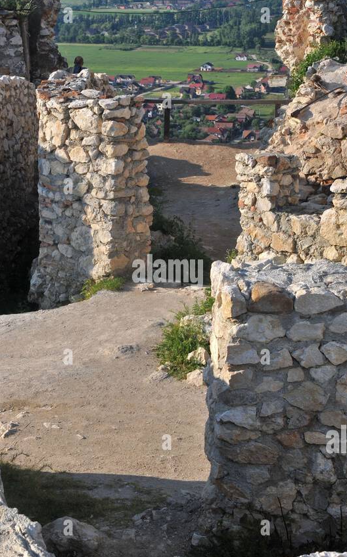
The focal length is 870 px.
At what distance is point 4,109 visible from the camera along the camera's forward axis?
37.9 feet

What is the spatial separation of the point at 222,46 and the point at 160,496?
94.8ft

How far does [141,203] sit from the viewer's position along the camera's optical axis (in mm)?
9814

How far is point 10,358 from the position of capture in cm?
786

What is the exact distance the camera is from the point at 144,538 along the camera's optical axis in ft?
15.9

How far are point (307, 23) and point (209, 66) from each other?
10.4m

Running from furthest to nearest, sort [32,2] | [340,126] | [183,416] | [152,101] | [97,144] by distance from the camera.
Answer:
[152,101] → [32,2] → [340,126] → [97,144] → [183,416]

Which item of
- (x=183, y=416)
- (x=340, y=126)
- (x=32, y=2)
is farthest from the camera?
(x=32, y=2)

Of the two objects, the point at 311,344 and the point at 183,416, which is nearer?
the point at 311,344

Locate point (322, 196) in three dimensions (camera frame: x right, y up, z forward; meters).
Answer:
(1.60, 0.88, 9.41)

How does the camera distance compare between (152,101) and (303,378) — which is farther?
(152,101)

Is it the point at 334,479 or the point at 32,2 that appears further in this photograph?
the point at 32,2

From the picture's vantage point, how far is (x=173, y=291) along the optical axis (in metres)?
9.37

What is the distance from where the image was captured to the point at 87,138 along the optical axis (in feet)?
31.1

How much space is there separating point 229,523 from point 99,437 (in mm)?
1650

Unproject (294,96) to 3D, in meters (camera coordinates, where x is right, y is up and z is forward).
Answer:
(2.08, 3.14, 15.17)

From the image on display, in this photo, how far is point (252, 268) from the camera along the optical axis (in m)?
5.10

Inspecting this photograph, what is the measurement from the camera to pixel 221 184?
640 inches

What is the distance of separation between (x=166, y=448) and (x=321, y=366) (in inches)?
72.5

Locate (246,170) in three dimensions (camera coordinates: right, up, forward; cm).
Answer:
(71, 105, 855)

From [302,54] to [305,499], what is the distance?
45.2 ft

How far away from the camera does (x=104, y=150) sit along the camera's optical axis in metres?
9.45

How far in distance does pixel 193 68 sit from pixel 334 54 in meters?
13.3
